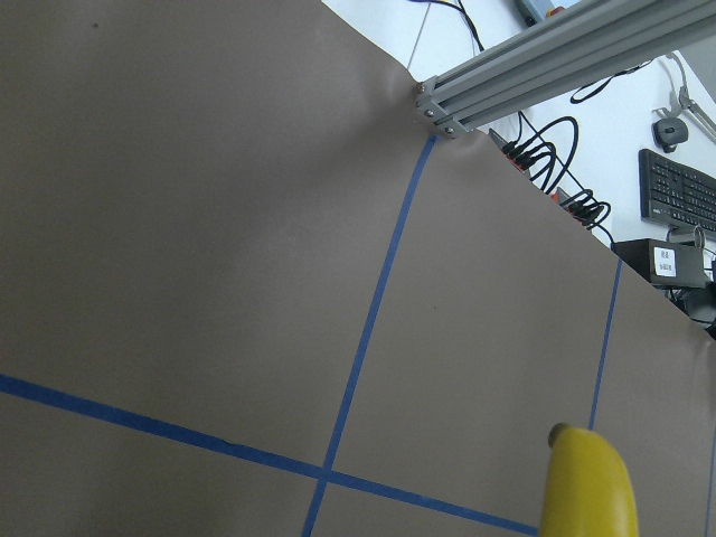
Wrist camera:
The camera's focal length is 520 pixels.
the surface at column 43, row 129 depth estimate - 346 mm
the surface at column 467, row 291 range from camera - 574 mm
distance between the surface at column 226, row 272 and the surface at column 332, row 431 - 169 mm
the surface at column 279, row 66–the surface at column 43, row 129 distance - 198 mm
